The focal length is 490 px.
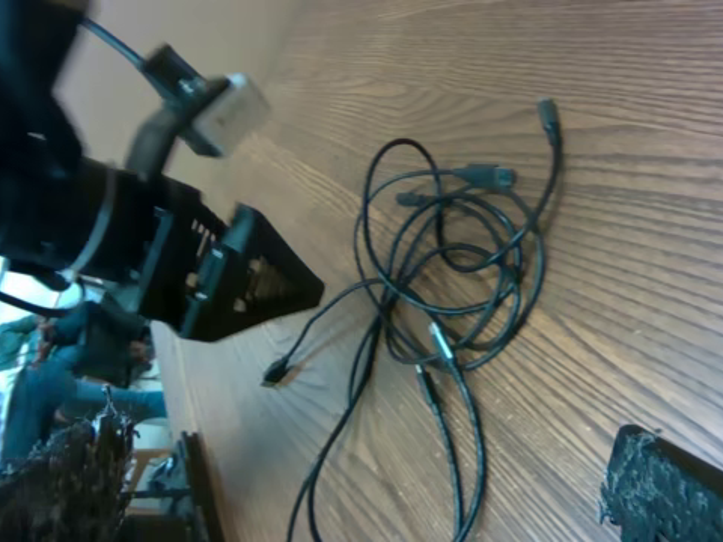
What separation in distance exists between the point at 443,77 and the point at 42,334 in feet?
12.920

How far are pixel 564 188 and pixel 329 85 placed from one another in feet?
1.440

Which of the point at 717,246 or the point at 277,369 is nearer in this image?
the point at 717,246

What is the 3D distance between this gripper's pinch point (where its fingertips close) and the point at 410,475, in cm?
26.5

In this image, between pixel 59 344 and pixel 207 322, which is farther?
pixel 59 344

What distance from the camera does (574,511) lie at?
0.244 m

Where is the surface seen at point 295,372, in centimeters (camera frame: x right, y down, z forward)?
(-6.5, 10.2, 49.2)

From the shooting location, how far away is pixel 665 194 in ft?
0.844

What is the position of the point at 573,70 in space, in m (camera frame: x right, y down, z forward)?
(0.148, -0.140, 0.334)

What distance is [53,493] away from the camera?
0.073m

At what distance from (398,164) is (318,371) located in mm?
210

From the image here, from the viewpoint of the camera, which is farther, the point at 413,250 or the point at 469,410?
the point at 413,250

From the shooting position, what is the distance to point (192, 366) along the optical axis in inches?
28.55

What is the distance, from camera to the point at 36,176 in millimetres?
209

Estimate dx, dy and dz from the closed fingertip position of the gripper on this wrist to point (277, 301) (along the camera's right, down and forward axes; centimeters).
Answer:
(-4.7, -1.8, 17.1)

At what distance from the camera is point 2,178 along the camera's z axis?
0.201 meters

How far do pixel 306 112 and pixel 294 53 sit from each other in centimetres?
19.3

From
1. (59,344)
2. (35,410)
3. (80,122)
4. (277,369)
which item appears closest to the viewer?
(277,369)

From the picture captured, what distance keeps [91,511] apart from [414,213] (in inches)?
14.04

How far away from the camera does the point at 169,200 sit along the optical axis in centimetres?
24.1

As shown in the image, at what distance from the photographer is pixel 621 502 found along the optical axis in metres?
0.090

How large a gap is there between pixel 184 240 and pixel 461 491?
219 millimetres

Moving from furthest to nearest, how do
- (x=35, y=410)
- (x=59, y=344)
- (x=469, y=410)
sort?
(x=59, y=344)
(x=35, y=410)
(x=469, y=410)

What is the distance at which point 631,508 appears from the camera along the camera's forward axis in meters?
0.086

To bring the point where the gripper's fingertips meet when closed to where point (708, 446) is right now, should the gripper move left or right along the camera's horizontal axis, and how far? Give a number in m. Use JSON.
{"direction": "right", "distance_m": 0.149}

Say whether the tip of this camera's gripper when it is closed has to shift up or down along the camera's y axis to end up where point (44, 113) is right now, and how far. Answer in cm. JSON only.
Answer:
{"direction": "up", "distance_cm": 9.4}

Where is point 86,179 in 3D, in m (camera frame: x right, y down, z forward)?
(-0.125, -0.041, 0.224)
